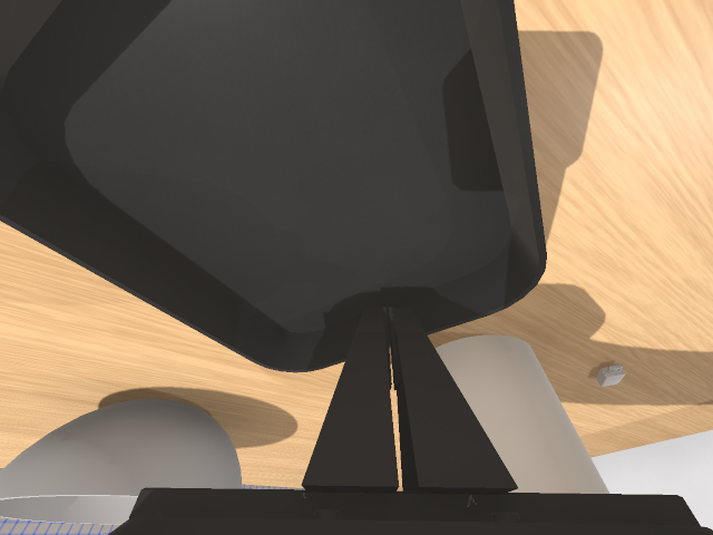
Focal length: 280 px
Tell me the distance from the viewpoint to the mug @ (521, 415).
0.136m
distance from the plug @ (611, 375) to the mug @ (521, 415)?
0.120m
Find the depth of the tray @ (276, 161).
0.088m
From where the camera is, is the plug @ (611, 375) the more distant one compared to the bowl @ (117, 463)? Answer yes or no.
yes
I'd like the distance from the camera to the surface at (257, 240).
0.110m
Give me the depth of the surface at (164, 456).
0.167m
What's the distance from my viewpoint to the surface at (130, 472)?
0.154m
